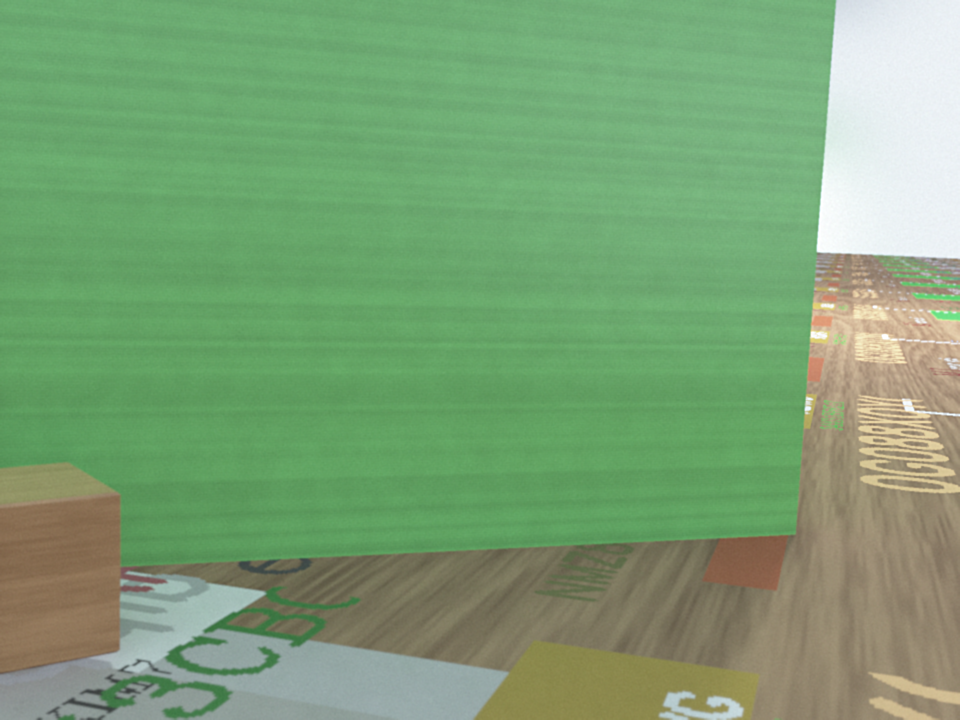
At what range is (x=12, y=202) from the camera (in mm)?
239

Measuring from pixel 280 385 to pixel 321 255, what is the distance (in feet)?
0.099

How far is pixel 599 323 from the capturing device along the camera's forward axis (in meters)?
0.282

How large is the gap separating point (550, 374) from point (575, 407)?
0.011 metres

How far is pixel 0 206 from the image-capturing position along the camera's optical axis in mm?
239

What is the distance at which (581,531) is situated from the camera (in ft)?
0.943

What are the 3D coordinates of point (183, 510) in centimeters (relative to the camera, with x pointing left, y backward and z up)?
(6.5, -25.8, -3.3)

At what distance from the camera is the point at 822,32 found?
0.951 ft

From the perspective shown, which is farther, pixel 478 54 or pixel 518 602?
pixel 478 54

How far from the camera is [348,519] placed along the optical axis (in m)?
0.269

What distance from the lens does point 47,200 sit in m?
0.241

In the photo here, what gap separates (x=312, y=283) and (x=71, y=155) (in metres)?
0.056

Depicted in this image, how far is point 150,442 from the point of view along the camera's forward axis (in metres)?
0.254

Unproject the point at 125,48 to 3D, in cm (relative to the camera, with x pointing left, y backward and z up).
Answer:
(7.3, -24.2, 6.4)

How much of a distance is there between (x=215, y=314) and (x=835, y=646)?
14.4cm

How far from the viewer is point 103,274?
0.809ft

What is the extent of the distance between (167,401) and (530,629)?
0.092 meters

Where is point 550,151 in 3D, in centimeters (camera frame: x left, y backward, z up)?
(-1.6, -27.3, 4.8)

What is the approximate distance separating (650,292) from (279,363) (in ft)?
0.298
